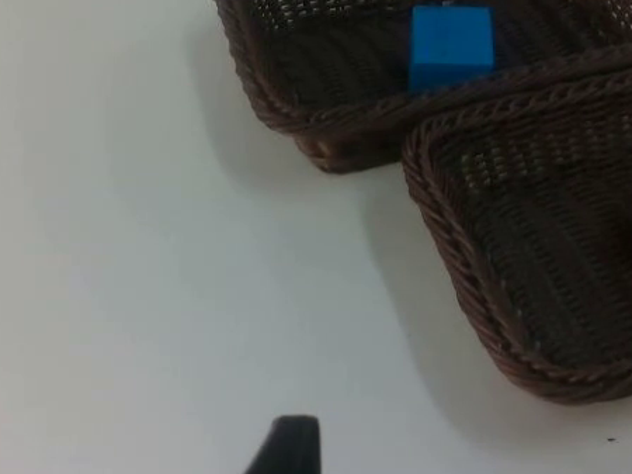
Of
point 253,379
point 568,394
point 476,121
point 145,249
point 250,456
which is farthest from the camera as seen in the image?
point 145,249

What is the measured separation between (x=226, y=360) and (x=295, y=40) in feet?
0.861

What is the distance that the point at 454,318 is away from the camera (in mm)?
474

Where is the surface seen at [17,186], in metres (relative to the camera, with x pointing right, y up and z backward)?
(-0.192, 0.033, -0.566)

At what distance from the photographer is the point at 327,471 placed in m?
0.422

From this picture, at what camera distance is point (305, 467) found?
0.322ft

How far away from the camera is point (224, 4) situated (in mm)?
563

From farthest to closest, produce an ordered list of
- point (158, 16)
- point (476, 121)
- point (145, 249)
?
1. point (158, 16)
2. point (145, 249)
3. point (476, 121)

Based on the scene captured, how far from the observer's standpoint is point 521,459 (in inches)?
16.48

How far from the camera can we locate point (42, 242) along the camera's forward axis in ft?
1.747

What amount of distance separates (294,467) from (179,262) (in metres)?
0.425

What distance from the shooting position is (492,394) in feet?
1.451

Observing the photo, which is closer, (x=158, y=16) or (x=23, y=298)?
(x=23, y=298)

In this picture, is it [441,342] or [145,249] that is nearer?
[441,342]

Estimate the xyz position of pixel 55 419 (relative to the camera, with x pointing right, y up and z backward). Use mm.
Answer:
(-134, -94, -452)

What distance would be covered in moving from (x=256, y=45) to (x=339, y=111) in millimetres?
87

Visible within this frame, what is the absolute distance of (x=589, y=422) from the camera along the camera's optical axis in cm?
42.8

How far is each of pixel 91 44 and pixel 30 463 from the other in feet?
1.120

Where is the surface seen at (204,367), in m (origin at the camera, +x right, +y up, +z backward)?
(-0.060, -0.070, -0.466)

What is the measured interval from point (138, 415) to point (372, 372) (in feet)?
0.406

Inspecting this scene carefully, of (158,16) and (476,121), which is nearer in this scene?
(476,121)

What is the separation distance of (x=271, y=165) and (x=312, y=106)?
0.162ft

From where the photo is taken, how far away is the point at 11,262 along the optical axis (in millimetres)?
524
